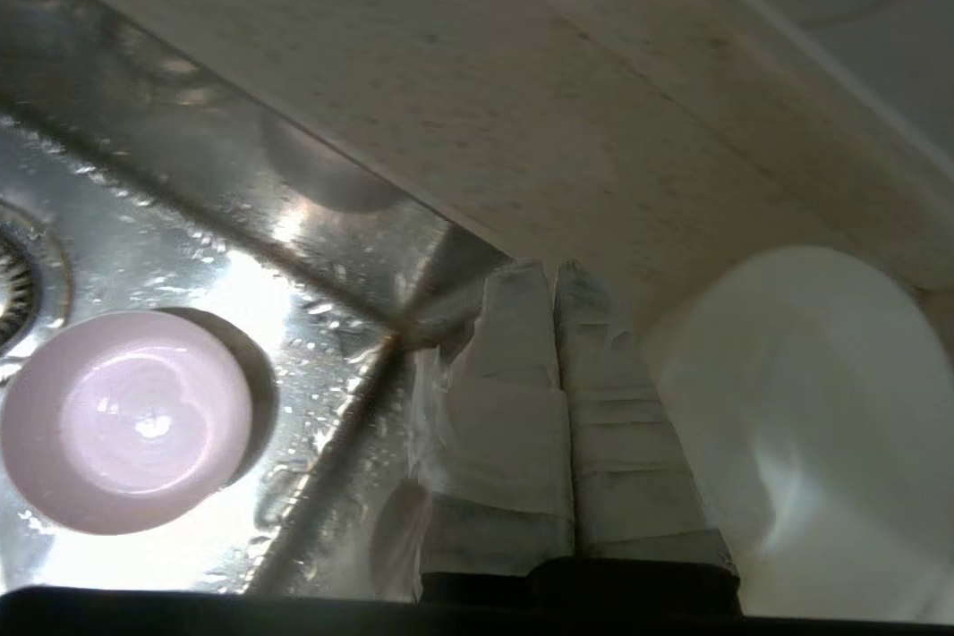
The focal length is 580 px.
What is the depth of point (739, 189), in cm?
24.9
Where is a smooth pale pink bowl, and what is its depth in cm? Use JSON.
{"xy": [125, 418], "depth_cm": 34.9}
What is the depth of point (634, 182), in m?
0.232
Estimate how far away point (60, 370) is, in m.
0.343
